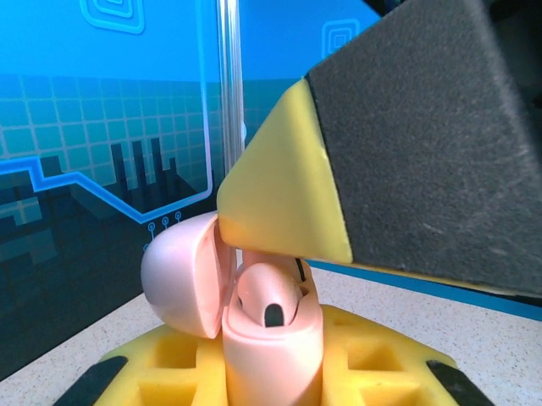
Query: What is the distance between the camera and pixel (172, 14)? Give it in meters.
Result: 0.628 m
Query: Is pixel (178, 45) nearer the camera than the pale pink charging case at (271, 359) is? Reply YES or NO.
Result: NO
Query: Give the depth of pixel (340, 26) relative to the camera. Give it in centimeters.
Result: 63.8 cm
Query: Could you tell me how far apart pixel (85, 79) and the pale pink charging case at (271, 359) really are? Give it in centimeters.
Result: 57.3 cm
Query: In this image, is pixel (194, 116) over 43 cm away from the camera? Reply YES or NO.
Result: YES
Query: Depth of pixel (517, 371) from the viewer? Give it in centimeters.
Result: 45.3 cm
